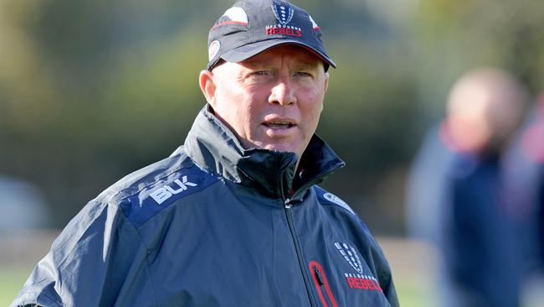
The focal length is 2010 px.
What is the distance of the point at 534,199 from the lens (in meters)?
13.2

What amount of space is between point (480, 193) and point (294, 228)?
6.12 meters

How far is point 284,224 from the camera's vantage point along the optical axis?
6.98 metres

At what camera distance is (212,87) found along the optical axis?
23.9 feet

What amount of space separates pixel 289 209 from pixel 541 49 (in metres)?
45.5

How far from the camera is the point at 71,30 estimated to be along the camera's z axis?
218 feet

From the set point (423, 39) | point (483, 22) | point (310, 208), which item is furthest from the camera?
point (423, 39)

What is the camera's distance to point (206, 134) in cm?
701

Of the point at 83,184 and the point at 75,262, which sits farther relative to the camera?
the point at 83,184

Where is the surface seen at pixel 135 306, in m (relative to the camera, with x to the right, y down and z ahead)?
(-0.42, 0.47, 6.23)

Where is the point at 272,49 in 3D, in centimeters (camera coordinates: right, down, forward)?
(0, -36, 702)

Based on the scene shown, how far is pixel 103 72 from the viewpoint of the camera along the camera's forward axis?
224 feet

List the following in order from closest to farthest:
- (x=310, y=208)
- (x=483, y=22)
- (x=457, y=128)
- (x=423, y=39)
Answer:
(x=310, y=208) < (x=457, y=128) < (x=483, y=22) < (x=423, y=39)

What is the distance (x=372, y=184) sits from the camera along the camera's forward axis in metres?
64.0

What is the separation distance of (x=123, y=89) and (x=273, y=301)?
2391 inches

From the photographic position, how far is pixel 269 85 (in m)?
7.00

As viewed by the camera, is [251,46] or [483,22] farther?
[483,22]

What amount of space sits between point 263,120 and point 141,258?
2.76 feet

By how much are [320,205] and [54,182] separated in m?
56.8

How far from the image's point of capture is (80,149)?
2552 inches

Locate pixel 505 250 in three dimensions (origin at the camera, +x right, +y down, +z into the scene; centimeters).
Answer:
(152, 63, 1309)

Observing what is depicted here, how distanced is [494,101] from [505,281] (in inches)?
46.7

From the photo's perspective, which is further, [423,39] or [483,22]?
[423,39]
